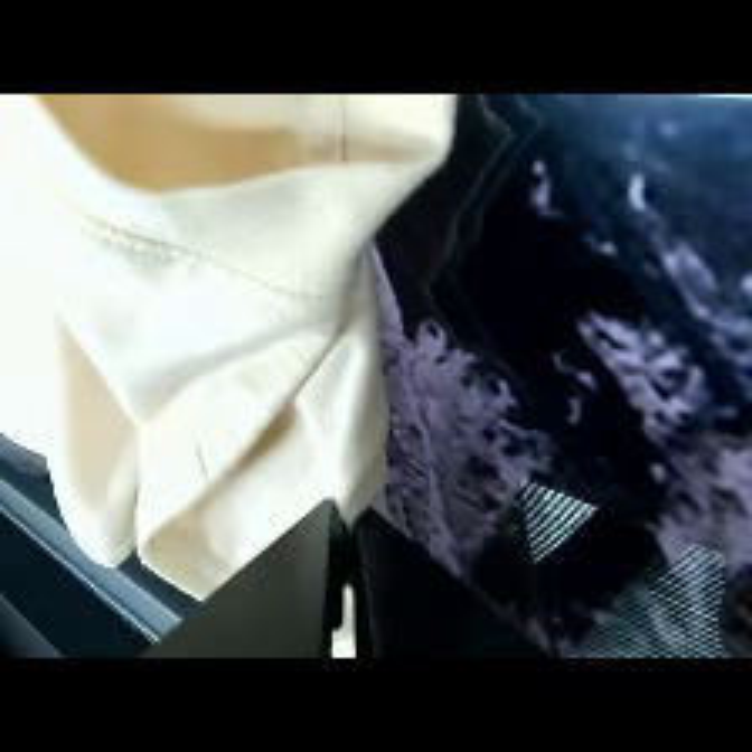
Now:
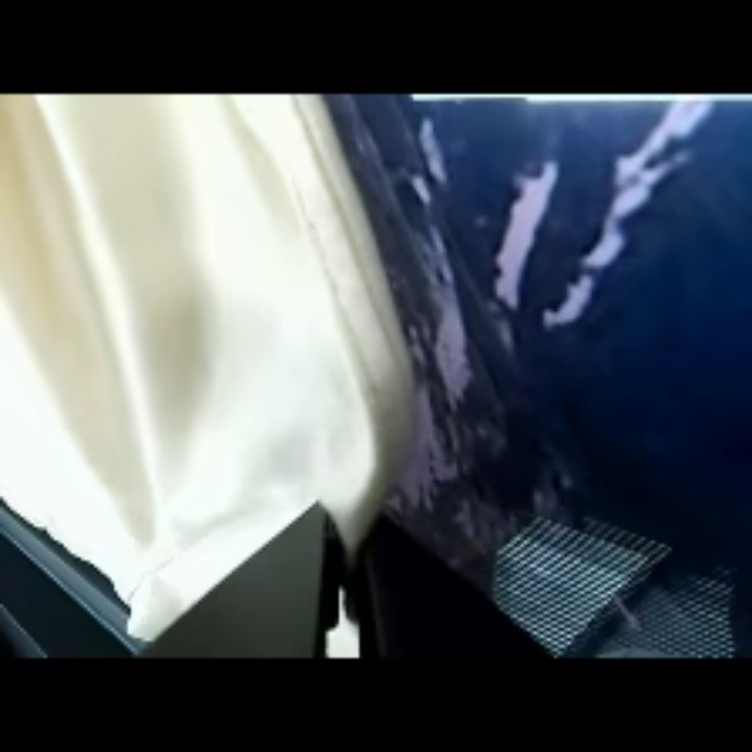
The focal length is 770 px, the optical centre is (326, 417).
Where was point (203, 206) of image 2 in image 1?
out of view
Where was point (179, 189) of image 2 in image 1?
out of view
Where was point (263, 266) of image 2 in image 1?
out of view
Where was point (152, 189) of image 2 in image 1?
out of view
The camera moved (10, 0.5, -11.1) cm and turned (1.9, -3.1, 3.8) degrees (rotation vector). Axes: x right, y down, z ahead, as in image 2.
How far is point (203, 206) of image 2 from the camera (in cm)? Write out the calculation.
Same point in image 1: out of view, so can't triangulate
Estimated depth ≈ 18.3 cm
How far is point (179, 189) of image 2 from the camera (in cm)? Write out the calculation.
Same point in image 1: out of view, so can't triangulate
Estimated depth ≈ 18.5 cm
